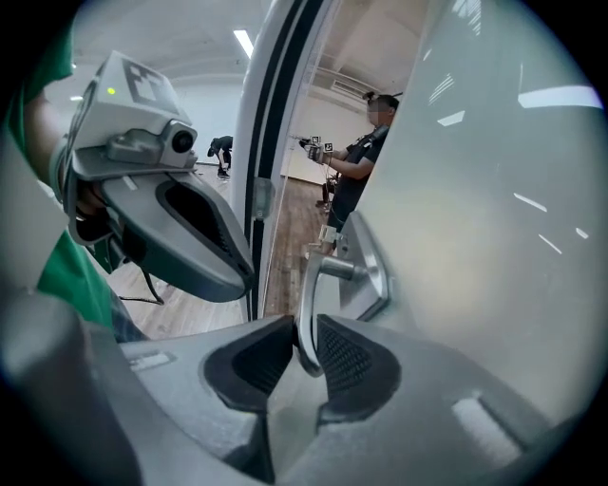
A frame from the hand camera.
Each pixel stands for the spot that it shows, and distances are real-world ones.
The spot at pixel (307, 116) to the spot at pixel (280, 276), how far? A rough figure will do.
417 cm.
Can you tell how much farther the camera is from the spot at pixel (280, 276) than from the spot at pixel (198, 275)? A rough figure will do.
136 cm.
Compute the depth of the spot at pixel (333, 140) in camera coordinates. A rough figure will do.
349 cm.
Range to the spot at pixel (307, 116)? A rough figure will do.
315 cm.
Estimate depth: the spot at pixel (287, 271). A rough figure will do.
151 cm.
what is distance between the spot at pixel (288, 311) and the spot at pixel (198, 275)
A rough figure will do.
124 cm.
